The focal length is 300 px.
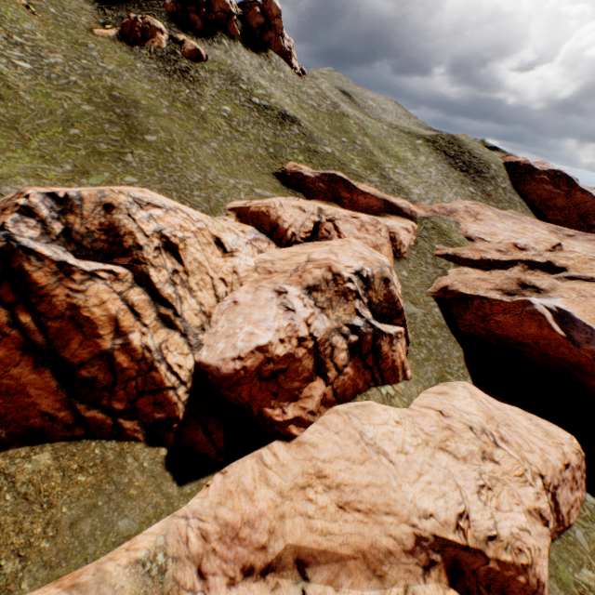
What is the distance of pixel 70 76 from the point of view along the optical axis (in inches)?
1259

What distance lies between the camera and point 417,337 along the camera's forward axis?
25250 mm

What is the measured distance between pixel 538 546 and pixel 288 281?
18.5 metres

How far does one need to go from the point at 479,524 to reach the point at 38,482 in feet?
62.4

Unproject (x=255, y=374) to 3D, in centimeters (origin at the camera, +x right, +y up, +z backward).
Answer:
(-209, -378, -1466)

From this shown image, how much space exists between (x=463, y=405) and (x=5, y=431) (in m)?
23.8

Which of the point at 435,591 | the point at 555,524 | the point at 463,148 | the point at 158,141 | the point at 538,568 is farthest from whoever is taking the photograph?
the point at 463,148

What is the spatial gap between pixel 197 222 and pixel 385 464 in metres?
17.6

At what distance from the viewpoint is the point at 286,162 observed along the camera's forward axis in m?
37.6

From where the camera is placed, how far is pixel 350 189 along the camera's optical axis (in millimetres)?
34344

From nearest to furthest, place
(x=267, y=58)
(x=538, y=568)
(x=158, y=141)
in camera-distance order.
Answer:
(x=538, y=568) < (x=158, y=141) < (x=267, y=58)

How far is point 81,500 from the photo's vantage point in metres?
12.1

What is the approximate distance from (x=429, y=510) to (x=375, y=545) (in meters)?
3.02

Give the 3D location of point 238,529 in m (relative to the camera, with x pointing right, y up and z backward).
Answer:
(-2.47, -9.72, -12.46)

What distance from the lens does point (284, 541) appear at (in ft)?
40.1

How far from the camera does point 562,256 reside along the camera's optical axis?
107ft

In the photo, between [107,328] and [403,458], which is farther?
[403,458]

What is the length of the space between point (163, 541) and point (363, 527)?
8328mm

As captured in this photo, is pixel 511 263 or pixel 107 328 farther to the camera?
pixel 511 263

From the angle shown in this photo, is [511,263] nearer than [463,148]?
Yes

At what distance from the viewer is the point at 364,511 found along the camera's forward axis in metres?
13.4

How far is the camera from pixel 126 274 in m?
14.5

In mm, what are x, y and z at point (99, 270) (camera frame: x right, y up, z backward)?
(-9247, 1278, -13859)
